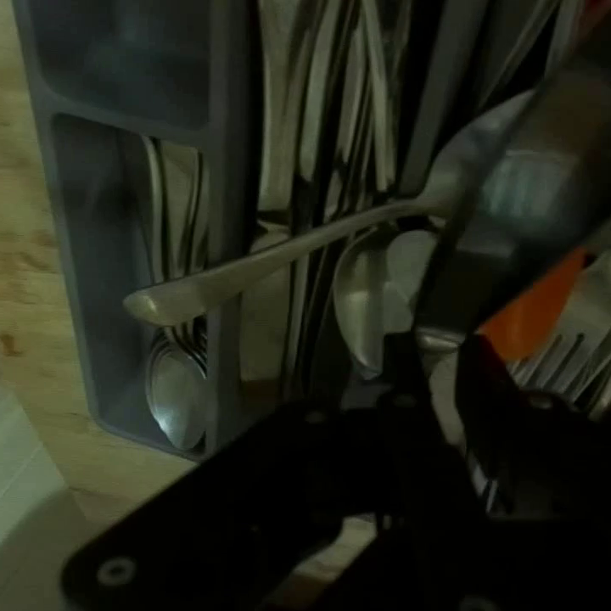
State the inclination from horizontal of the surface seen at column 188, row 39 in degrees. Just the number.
5
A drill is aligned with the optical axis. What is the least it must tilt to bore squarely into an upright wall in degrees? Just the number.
47
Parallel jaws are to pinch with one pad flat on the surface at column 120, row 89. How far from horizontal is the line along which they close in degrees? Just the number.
9
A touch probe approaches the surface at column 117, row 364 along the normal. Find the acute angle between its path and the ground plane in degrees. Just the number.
17
